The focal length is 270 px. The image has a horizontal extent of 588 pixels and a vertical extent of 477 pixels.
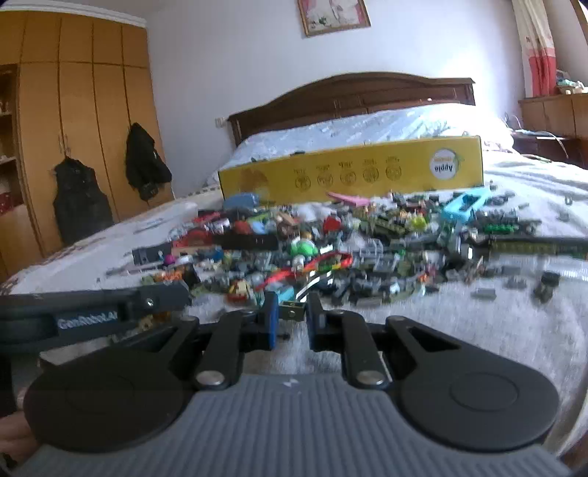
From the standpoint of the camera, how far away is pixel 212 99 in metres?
2.35

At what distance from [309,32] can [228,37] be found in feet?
2.64

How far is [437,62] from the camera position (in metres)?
1.68

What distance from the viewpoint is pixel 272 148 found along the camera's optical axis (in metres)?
1.80

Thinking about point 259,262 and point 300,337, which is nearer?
point 300,337

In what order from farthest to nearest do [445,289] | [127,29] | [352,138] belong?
[127,29], [352,138], [445,289]

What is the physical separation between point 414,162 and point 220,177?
1.195 ft

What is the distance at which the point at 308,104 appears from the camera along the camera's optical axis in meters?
2.10

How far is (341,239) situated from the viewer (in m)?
0.29

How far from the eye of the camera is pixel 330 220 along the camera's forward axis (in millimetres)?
310

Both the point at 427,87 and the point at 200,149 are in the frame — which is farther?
the point at 200,149

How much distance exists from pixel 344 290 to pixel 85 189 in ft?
7.59

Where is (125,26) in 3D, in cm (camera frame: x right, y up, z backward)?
(-181.3, 225.7, -191.8)

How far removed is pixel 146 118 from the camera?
2425 mm

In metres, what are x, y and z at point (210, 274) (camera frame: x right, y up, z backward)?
(-0.085, -0.043, -0.278)

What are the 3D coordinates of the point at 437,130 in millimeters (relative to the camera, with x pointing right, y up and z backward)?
(779, 544, -1234)

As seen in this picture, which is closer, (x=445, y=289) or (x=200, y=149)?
(x=445, y=289)

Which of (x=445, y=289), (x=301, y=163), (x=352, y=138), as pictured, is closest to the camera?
(x=445, y=289)

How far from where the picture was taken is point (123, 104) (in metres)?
2.12

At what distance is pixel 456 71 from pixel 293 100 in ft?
4.69

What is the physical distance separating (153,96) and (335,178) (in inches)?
116.22

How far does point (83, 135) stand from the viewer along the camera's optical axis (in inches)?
67.97

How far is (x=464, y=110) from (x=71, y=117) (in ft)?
9.44
